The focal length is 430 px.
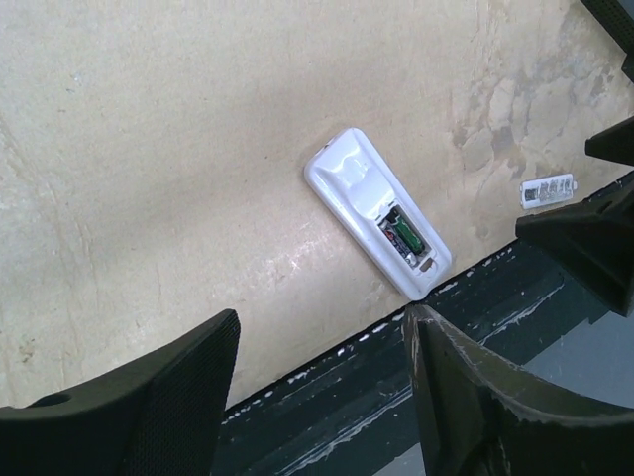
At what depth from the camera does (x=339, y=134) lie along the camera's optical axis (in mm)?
281

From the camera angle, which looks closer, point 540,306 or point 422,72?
point 422,72

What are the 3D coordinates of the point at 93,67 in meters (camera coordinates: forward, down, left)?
(0.231, -0.089, 0.116)

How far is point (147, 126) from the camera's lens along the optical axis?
244 mm

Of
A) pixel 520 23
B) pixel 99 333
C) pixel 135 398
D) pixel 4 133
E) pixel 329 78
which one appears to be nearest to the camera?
pixel 135 398

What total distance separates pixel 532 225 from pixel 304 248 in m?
0.144

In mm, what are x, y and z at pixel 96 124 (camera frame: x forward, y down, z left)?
(235, -60, 117)

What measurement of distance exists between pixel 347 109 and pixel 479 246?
0.161 metres

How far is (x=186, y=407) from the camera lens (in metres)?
0.094

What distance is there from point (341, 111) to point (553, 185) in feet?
0.695

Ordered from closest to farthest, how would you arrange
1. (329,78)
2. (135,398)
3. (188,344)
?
(135,398), (188,344), (329,78)

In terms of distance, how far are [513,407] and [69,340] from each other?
0.818 ft

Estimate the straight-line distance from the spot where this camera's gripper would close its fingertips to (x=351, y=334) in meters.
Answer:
0.172

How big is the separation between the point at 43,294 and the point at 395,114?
24.2 centimetres

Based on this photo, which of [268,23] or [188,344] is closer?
[188,344]

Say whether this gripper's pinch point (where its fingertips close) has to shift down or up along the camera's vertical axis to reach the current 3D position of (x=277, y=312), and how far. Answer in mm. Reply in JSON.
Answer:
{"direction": "down", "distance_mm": 25}

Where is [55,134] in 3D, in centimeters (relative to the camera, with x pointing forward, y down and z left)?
(22.9, -5.3, 13.4)

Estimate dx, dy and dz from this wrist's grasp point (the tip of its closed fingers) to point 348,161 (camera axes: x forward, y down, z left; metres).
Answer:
(0.121, -0.074, -0.016)

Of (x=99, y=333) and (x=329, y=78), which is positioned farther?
(x=329, y=78)

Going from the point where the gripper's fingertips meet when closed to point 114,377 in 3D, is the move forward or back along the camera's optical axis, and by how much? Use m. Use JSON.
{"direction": "back", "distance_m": 0.059}

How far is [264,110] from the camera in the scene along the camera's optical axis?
26.6 cm

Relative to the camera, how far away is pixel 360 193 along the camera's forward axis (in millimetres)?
275

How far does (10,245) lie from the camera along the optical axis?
0.229 meters

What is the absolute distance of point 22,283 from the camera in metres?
0.234

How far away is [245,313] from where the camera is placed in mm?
281

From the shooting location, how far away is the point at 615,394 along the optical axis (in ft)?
1.441

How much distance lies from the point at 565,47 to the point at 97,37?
355 mm
